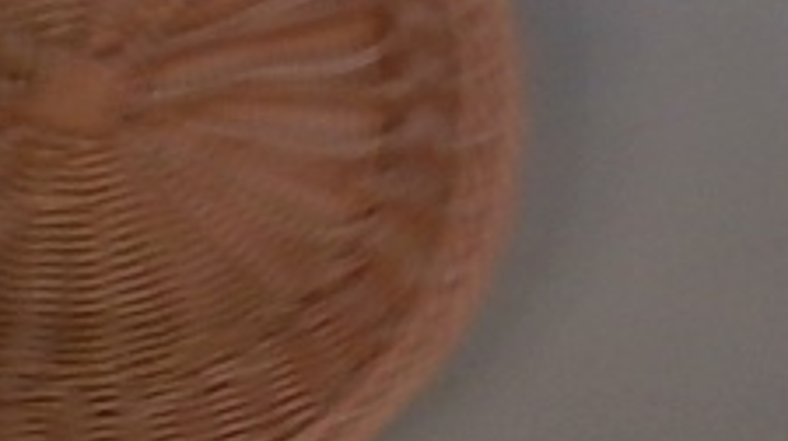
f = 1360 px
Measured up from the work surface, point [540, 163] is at 0.0 in.
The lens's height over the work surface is 19.2 in.
